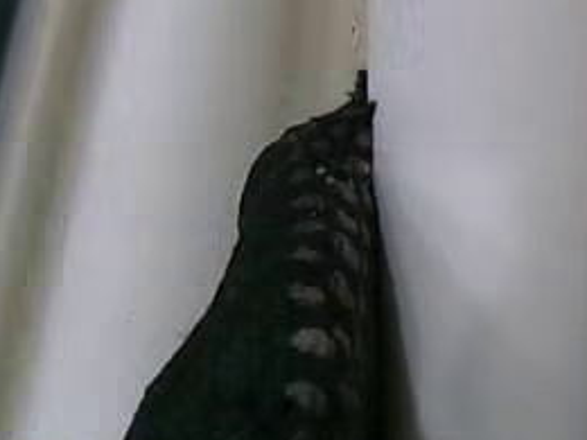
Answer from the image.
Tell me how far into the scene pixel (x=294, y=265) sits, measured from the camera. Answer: ~6.9 cm
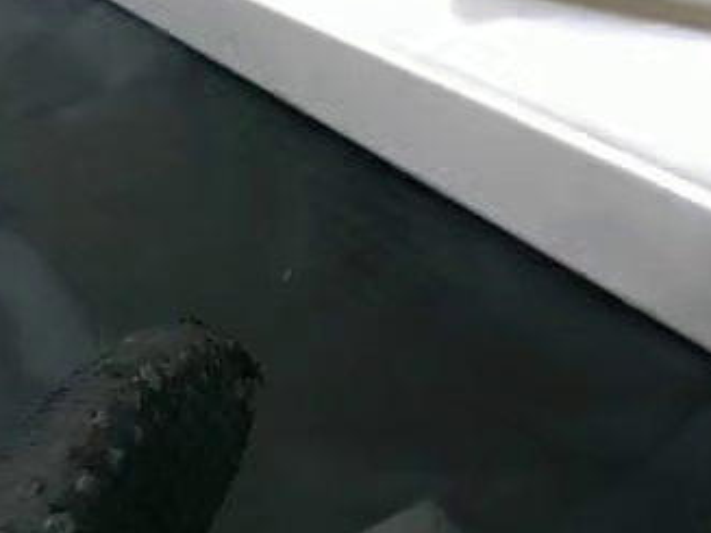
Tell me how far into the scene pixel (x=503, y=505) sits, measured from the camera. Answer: ~14.7 cm
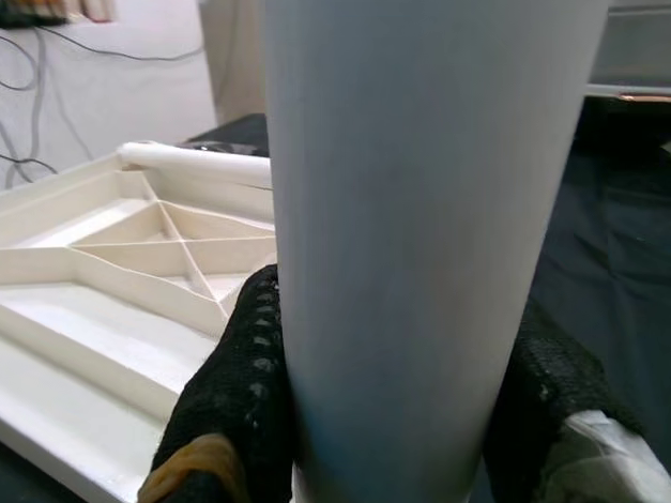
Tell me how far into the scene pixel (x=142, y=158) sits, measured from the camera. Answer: ~47.3 cm
